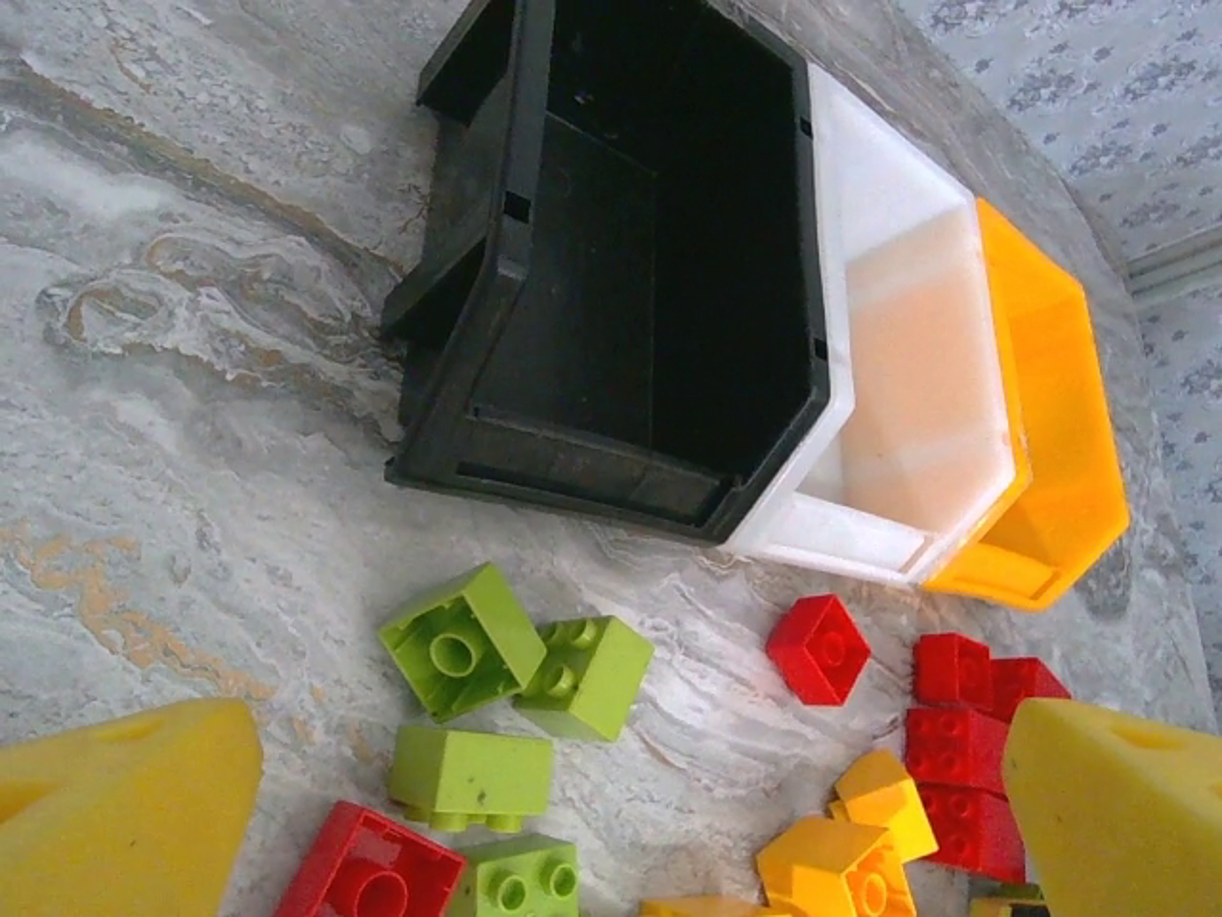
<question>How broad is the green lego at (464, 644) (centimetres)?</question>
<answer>roughly 3.7 centimetres</answer>
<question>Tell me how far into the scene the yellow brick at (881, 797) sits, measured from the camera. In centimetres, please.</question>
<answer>It's about 29.5 centimetres away.</answer>
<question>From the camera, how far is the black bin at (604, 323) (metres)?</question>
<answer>Roughly 0.290 metres from the viewpoint.</answer>
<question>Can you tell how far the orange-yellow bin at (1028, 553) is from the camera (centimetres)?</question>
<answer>I'd say 40.2 centimetres.</answer>
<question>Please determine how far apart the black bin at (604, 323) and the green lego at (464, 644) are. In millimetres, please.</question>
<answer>Roughly 138 millimetres in a straight line.</answer>
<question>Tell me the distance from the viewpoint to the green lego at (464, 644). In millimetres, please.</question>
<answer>Somewhere near 206 millimetres.</answer>
